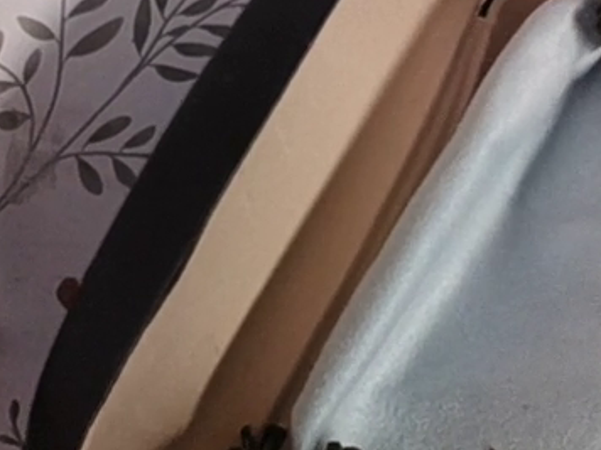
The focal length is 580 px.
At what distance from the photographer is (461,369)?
98 mm

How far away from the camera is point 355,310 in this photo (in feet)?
0.323

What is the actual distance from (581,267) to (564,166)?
0.079ft

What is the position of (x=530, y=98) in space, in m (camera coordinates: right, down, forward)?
(0.049, -0.026, 0.112)

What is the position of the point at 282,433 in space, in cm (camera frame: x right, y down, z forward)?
(-0.3, 3.6, 9.5)

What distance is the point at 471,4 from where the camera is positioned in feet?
0.429

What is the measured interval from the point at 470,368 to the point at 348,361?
0.88 inches

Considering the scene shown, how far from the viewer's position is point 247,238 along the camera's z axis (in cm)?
9.4

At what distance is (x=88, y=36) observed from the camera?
0.346 feet

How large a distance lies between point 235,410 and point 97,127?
0.193 feet

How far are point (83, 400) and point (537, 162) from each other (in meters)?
0.098

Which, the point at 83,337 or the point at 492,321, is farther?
the point at 492,321

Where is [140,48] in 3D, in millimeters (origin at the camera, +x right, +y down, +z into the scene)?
(-32, -36, 110)

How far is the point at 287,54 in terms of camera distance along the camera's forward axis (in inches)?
3.01

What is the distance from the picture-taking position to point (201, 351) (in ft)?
0.296

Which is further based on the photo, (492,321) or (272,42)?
(492,321)

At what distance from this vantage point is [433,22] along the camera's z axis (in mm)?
122

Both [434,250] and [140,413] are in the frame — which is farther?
[434,250]

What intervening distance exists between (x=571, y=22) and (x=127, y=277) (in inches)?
4.10

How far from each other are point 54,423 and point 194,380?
0.024 m

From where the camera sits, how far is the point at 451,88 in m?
0.127
